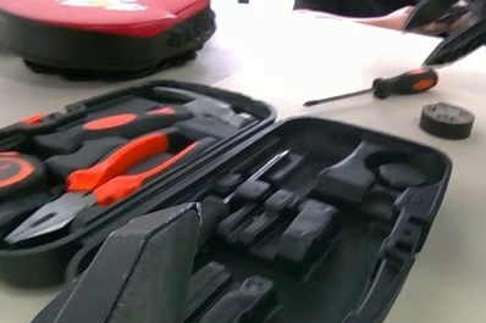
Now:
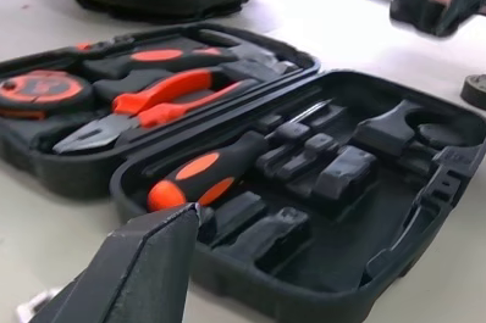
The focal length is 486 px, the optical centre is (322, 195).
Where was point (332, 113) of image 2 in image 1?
[292, 163]
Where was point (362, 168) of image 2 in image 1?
[323, 224]
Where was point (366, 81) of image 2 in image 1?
[324, 125]
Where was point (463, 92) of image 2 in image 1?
[421, 122]
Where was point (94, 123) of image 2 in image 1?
[48, 206]
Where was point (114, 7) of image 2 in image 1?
[65, 70]
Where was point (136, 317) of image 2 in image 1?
on the gripper
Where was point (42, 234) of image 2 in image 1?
out of view
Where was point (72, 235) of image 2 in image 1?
out of view
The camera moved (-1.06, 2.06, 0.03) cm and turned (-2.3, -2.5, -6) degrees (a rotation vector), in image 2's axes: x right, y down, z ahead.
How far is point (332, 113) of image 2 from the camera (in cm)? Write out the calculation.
In image 1: (292, 163)
Lens distortion: small
Corrected for the turn = (292, 163) rotated by (2.3, 2.5, 6) degrees = (318, 142)
Parallax in y = 142 - 113 = 29 px
Pixels from centre = 142 - 195 = -53 px
Depth = (focal length * move down - pixels from centre * move ahead) / parallax = (486 * 2.06 - (-53) * 0.03) / 29 = (1001.16 - (-1.59)) / 29 = 1002.75 / 29 = 34.6 cm
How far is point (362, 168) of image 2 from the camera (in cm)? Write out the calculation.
In image 1: (323, 224)
Lens distortion: small
Corrected for the turn = (323, 224) rotated by (2.3, 2.5, 6) degrees = (342, 206)
Parallax in y = 206 - 168 = 38 px
Pixels from centre = 206 - 195 = 11 px
Depth = (focal length * move down - pixels from centre * move ahead) / parallax = (486 * 2.06 - 11 * 0.03) / 38 = (1001.16 - 0.33) / 38 = 1000.83 / 38 = 26.3 cm
